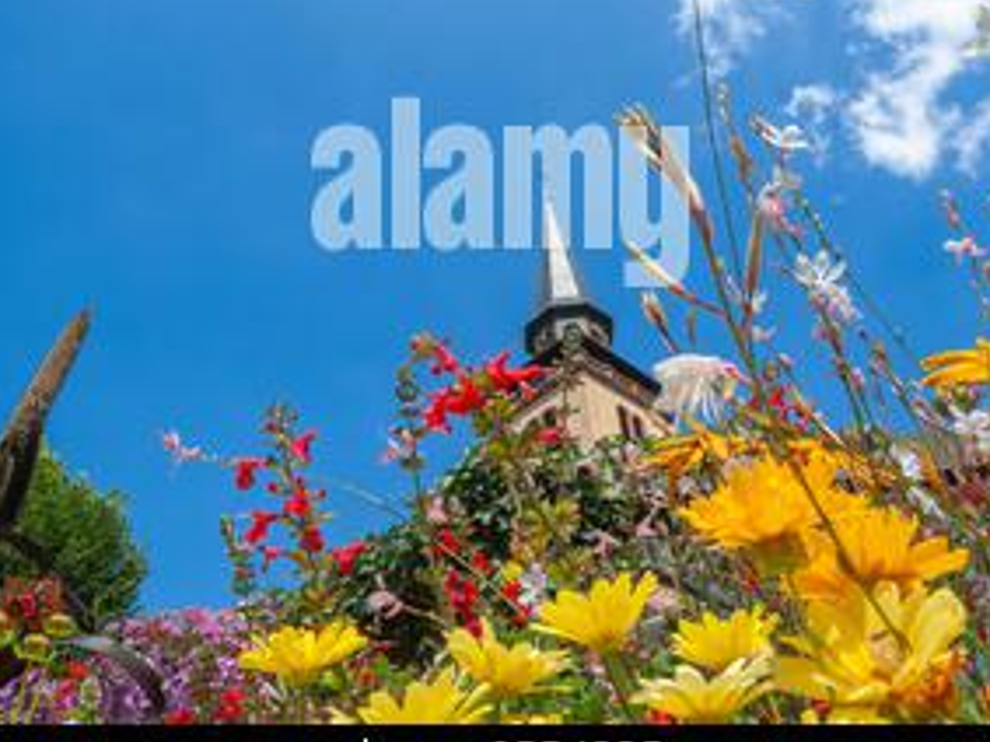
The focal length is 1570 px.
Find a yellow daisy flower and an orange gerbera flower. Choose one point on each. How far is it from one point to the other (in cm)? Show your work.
Yellow daisy flower: at (879, 656), depth ≈ 56.4 cm
Orange gerbera flower: at (876, 554), depth ≈ 56.8 cm
Offset in the image plane ≈ 3.6 cm
Depth offset = 56.8 - 56.4 = 0.4 cm
Distance = √(offset in the image plane² + depth offset²) = √(3.6² + 0.4²) = 3.6 cm
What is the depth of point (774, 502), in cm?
56.9
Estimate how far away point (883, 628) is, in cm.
56.7
